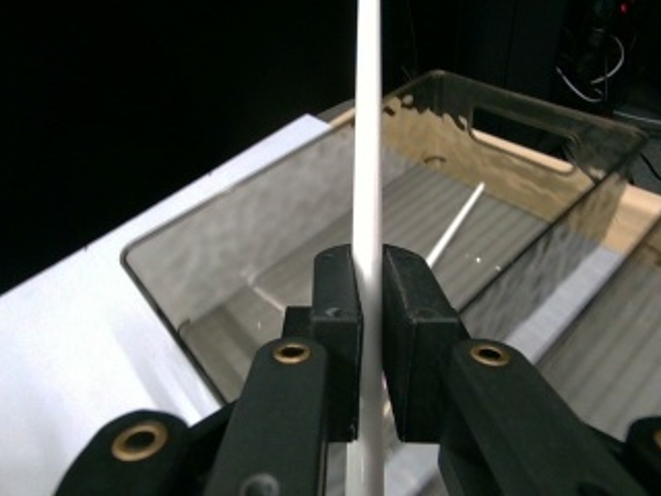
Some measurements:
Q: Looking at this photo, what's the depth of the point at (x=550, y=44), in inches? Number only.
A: 44.1
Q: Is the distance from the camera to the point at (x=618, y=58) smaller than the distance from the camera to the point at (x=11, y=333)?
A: no
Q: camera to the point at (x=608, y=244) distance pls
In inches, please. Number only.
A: 11.6
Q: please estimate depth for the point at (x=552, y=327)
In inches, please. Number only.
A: 10.2
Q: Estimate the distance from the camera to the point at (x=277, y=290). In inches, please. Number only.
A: 12.0
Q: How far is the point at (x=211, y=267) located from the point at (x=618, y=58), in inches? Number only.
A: 60.0
